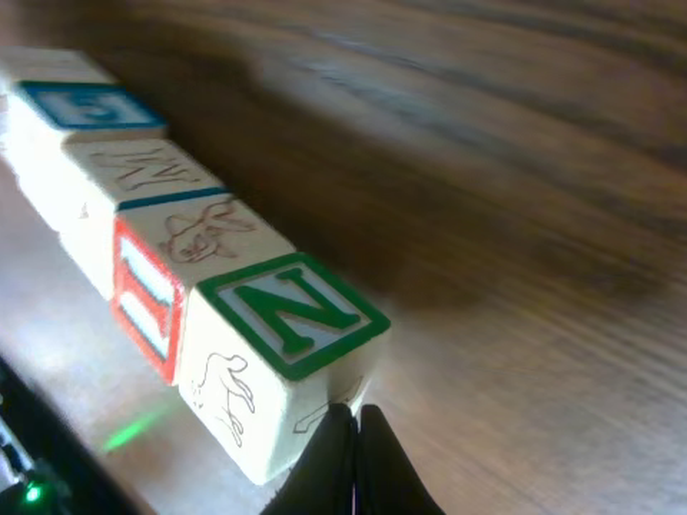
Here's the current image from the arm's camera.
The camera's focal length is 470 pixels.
- Depth of the point at x=199, y=123 from the viewer? Answer in mm. Return JSON.
- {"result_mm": 135}
- Estimate the camera's range to the point at x=507, y=415. Answer in mm. Return JSON.
- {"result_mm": 102}
- Depth check: which is nearer the camera, the point at x=6, y=391 or the point at x=248, y=92? Return JSON.
- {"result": "point at x=248, y=92"}
- depth of the point at x=305, y=206
Answer in mm. Return JSON.
- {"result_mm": 120}
- How far is the point at x=248, y=92 located from the point at x=6, y=391? Answer in mm. Return JSON.
- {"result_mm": 426}
- Range to the point at x=656, y=389? Answer in mm. Return JSON.
- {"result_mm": 81}
- Report the point-to-point distance between the point at x=656, y=389 and the point at x=199, y=123. Answer in mm. Return JSON.
- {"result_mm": 128}
- In this picture, how far from the camera is the point at x=629, y=156? Answer in mm. Return JSON.
- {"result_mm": 71}
